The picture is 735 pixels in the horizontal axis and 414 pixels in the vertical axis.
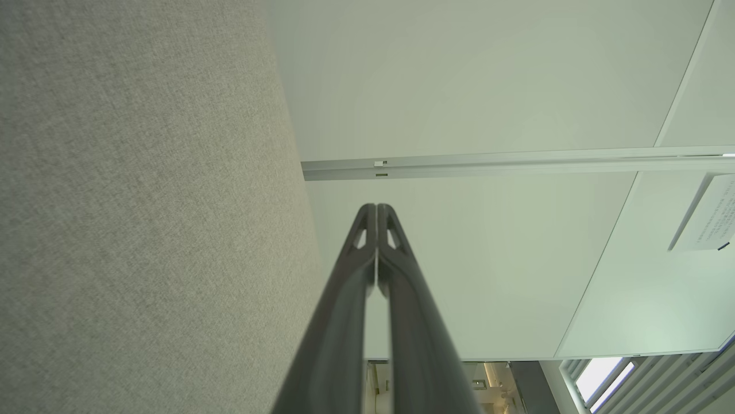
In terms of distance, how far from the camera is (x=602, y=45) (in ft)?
1.921

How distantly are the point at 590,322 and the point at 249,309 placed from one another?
1.286m

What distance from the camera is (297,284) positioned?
1.308 ft

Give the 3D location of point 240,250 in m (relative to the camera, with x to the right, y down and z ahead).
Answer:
(-0.117, 0.050, 0.259)

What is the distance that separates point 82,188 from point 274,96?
25.2 centimetres

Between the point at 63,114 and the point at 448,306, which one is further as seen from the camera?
the point at 448,306

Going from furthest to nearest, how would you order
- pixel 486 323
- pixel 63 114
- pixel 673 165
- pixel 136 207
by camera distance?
pixel 486 323 > pixel 673 165 > pixel 136 207 > pixel 63 114

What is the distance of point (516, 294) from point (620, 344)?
1.803ft

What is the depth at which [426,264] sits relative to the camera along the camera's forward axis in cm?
96.4

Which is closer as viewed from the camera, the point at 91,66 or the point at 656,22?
the point at 91,66

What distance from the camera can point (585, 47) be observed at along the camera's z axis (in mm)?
592

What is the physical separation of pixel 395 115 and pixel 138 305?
650 mm

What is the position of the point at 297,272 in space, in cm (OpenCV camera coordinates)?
(-9.9, 10.7, 40.1)

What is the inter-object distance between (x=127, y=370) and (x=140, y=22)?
0.669 feet

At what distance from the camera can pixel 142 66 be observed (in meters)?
0.163

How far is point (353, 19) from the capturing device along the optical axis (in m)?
0.608

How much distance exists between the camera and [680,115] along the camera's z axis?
0.641 metres

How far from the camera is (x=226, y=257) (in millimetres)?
238

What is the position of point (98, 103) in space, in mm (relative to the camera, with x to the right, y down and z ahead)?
(-138, -48, 138)

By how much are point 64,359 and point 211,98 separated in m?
0.186

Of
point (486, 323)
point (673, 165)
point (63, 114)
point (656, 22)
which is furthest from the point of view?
point (486, 323)

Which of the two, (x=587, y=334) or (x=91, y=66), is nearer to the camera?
(x=91, y=66)

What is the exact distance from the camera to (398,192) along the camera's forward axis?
0.835m
